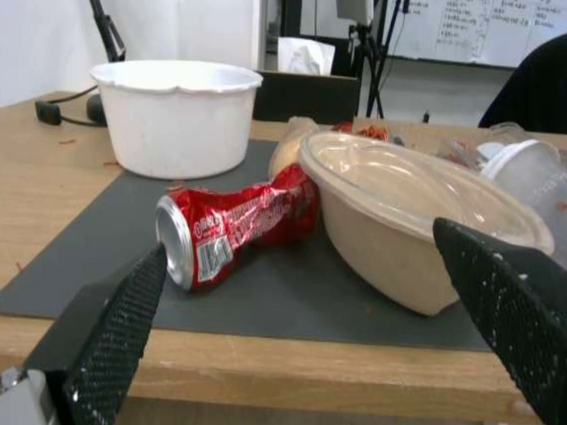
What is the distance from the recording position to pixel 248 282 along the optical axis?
0.260m

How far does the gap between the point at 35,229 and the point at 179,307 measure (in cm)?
18.4

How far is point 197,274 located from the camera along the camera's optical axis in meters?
0.227

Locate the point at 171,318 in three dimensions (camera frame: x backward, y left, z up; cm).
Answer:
(-22.3, 7.9, -5.6)

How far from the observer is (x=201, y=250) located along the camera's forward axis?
22.6 cm

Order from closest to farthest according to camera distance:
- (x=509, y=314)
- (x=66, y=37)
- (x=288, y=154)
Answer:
(x=509, y=314) < (x=288, y=154) < (x=66, y=37)

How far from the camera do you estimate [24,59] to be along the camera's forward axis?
0.731 metres

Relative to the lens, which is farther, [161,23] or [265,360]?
[161,23]

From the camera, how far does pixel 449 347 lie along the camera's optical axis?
22.6cm

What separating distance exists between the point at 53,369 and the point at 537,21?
3212mm

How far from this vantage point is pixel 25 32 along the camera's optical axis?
71.5cm

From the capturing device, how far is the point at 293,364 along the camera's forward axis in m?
0.204

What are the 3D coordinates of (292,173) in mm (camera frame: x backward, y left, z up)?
(-284, -8, 26)

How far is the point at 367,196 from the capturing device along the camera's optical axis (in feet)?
0.686

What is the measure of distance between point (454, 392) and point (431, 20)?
2.644 metres

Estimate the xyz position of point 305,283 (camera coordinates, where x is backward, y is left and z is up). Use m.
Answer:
(-0.265, -0.018, -0.044)

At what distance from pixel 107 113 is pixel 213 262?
0.829 ft

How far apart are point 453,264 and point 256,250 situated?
0.676 ft

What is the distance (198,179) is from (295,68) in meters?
0.391

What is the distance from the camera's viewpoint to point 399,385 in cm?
20.0

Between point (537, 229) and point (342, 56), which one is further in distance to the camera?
point (342, 56)

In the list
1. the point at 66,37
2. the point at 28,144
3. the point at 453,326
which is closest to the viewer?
the point at 453,326

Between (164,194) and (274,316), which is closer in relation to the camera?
(274,316)
